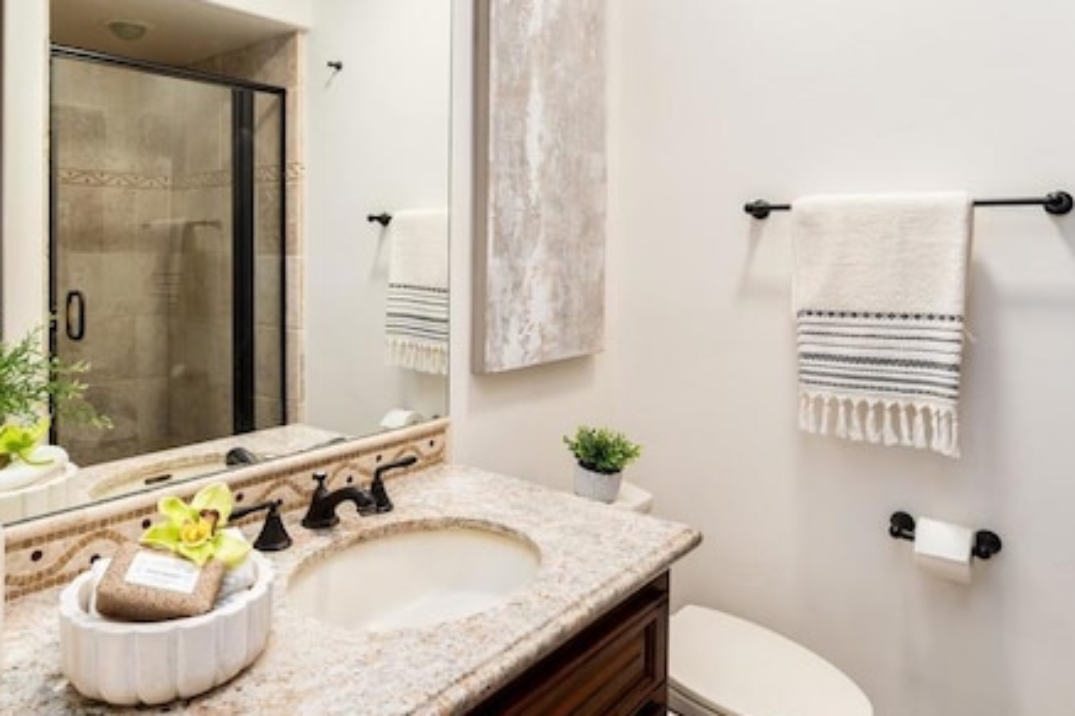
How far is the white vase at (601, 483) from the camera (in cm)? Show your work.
Edge pixels: (573, 478), (622, 486)
Actual size ≈ 11.2 cm
Size in the image = √((622 − 573)² + (486 − 478)²) = 50 px
Focal length ≈ 730 px
Depth = focal length × actual size / size in the image = 730 × 11.2 / 50 = 163.5 cm
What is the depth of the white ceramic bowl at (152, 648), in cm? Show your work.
Edge pixels: (58, 627), (272, 627)
Actual size ≈ 20.9 cm
Size in the image = 272 − 58 = 214 px
Depth = focal length × actual size / size in the image = 730 × 20.9 / 214 = 71.3 cm
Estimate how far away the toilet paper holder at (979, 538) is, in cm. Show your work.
Edge pixels: (889, 523), (1002, 548)
Actual size ≈ 24.1 cm
Size in the image = √((1002 − 889)² + (548 − 523)²) = 116 px
Depth = focal length × actual size / size in the image = 730 × 24.1 / 116 = 151.7 cm
